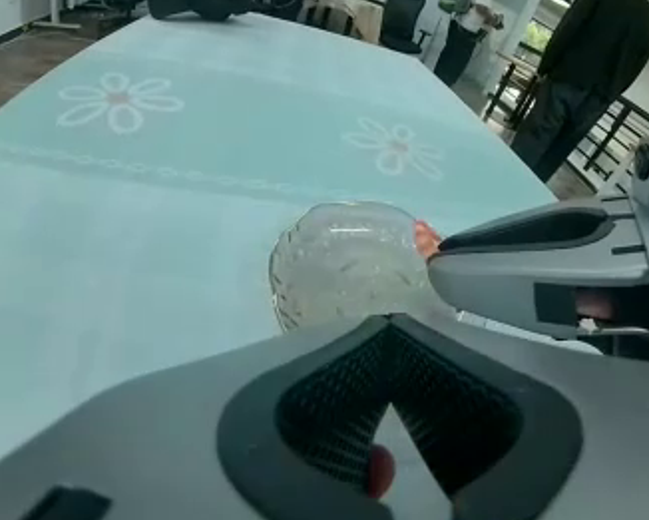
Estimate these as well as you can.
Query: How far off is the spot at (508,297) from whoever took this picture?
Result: ~113mm
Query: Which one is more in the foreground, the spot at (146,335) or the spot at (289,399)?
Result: the spot at (289,399)
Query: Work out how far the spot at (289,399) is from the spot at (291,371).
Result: ~8mm
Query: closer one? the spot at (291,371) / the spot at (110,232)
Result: the spot at (291,371)
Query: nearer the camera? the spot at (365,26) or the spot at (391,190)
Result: the spot at (391,190)
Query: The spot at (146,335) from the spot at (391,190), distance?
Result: ~262mm
